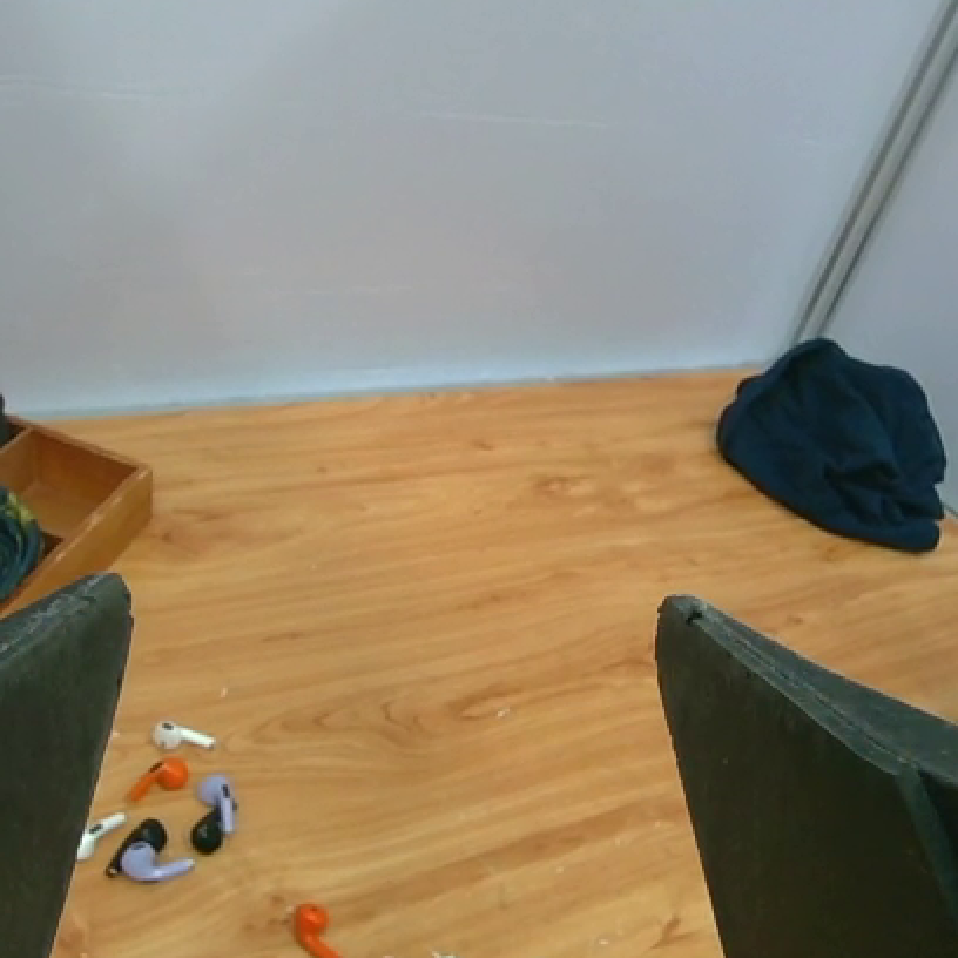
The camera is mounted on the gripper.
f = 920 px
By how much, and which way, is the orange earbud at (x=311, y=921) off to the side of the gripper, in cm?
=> Left 3.6 centimetres
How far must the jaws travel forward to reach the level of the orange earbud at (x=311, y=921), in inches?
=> Approx. 1.4 inches
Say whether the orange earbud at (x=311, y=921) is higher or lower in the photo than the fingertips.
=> Lower
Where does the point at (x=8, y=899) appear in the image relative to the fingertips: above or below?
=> Below
